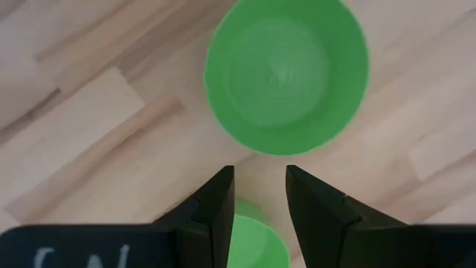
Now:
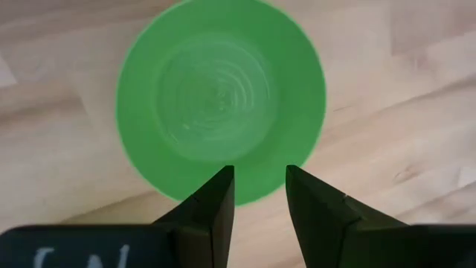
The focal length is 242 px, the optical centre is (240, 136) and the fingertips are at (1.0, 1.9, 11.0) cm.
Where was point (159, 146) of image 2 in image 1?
[240, 121]
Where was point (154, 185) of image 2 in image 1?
[252, 148]
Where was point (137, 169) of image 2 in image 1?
[233, 137]
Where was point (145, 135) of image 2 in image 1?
[229, 115]
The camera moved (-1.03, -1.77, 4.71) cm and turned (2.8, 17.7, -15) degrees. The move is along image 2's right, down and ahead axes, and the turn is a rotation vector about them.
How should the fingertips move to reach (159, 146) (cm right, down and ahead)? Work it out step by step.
Same point in image 1: (240, 121)
Lens distortion: small
With the camera's turn undone = (240, 121) rotated by (-2.8, -17.7, 15) degrees = (166, 123)
Disparity in y = 123 - 146 = -23 px
Pixels from centre = 123 - 136 = -13 px
Depth = (focal length × move down - pixels from centre × move ahead) / disparity = (242 × (-1.77) - (-13) × 4.71) / (-23) = (-428.34 - (-61.23)) / (-23) = -367.11 / (-23) = 16.0 cm
Right of the camera = (x - centre x) × depth / focal length = (159 - 240) × 16.0 / 242 = -5.4 cm
Down from the camera = (y - centre y) × depth / focal length = (146 - 136) × 16.0 / 242 = 0.7 cm
Offset = (right, down, depth) - fingertips = (-5.4, 0.7, 16.0) - (1.0, 1.9, 11.0) = (-6.4, -1.2, 5.0) cm
Would the fingertips close on that exact spot? no
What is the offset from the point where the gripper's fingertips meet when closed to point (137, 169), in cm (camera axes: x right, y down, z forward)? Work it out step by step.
Same point in image 1: (233, 137)
Lens distortion: small
With the camera's turn undone = (233, 137) rotated by (-2.8, -17.7, 15) degrees = (154, 137)
Disparity in y = 137 - 169 = -32 px
Pixels from centre = 137 - 136 = 1 px
Depth = (focal length × move down - pixels from centre × move ahead) / disparity = (242 × (-1.77) - 1 × 4.71) / (-32) = (-428.34 - 4.71) / (-32) = -433.05 / (-32) = 13.5 cm
Right of the camera = (x - centre x) × depth / focal length = (137 - 240) × 13.5 / 242 = -5.7 cm
Down from the camera = (y - centre y) × depth / focal length = (169 - 136) × 13.5 / 242 = 1.8 cm
Offset = (right, down, depth) - fingertips = (-5.7, 1.8, 13.5) - (1.0, 1.9, 11.0) = (-6.7, -0.1, 2.5) cm
Would the fingertips close on that exact spot? no
